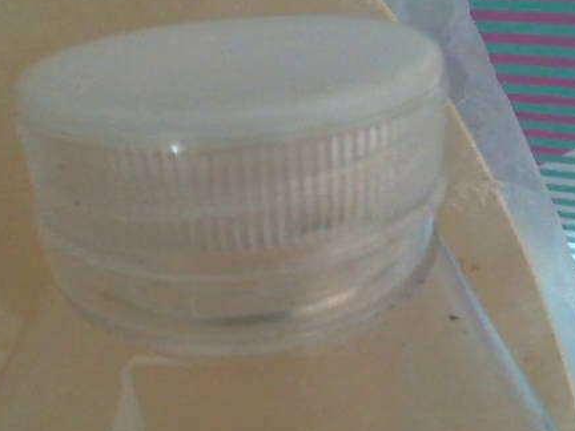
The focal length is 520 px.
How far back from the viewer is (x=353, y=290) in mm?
186

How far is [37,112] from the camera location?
17.0 cm

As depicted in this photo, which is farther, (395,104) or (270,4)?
(395,104)

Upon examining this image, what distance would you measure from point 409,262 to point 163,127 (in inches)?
3.78

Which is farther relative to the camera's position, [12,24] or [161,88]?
[161,88]

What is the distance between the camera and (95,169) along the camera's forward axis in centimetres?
18.6

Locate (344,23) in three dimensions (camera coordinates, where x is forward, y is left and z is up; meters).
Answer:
(0.152, -0.016, 0.054)

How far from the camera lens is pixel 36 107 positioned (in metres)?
0.169

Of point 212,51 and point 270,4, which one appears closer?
point 270,4

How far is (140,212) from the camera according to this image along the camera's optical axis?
0.193 metres

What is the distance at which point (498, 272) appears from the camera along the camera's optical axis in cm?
15.8

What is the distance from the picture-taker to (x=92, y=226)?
194mm

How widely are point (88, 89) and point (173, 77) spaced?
29mm

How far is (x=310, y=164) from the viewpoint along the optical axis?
182 mm

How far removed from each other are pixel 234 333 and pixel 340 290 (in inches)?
1.62

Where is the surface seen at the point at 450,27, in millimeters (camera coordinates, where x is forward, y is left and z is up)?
(212, -63, 73)

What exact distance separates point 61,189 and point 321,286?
0.101 m
